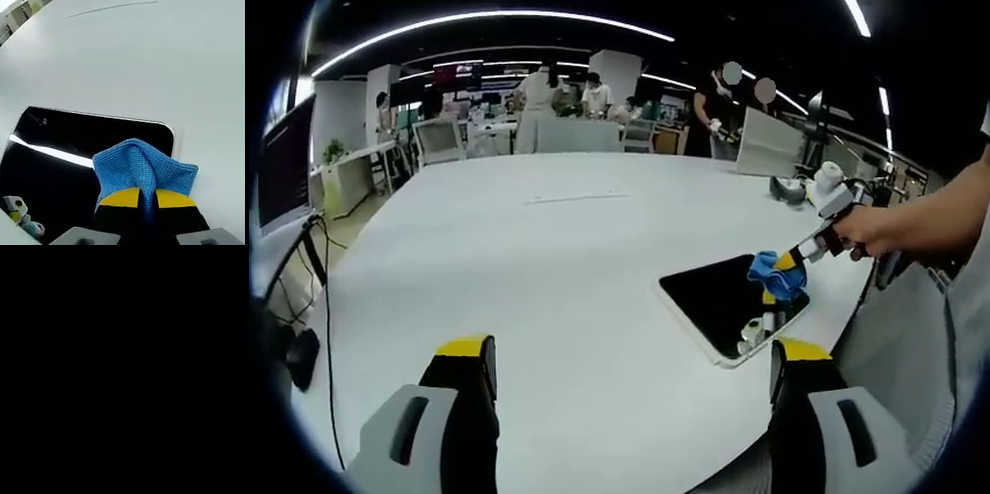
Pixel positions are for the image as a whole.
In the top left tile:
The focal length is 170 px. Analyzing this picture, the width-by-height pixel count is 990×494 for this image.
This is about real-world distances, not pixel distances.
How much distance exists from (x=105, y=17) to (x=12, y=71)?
0.271m

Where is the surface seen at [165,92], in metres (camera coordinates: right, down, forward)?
(0.048, -0.033, 0.178)

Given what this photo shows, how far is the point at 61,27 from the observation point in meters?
0.389

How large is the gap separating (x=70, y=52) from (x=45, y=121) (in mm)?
153

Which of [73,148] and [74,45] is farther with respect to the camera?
[74,45]

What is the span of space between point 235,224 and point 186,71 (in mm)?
175

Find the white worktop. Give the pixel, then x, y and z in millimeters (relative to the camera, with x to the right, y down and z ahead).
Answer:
(216, 57), at (124, -87, 184)

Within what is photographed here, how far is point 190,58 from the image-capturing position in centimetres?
19.4

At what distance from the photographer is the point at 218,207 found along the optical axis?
0.107 m

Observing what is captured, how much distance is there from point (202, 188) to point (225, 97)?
0.100m

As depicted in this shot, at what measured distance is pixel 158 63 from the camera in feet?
0.669

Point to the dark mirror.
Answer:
(66,151)

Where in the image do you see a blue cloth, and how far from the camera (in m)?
[141, 164], 0.104 m

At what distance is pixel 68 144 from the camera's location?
0.176 meters

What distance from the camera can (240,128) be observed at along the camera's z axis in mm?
132

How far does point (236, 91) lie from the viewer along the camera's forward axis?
151 mm

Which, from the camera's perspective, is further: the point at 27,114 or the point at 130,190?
the point at 27,114

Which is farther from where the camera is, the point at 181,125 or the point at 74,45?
the point at 74,45

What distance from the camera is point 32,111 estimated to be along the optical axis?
225 millimetres

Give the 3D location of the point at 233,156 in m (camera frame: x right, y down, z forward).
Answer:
(0.098, 0.032, 0.123)
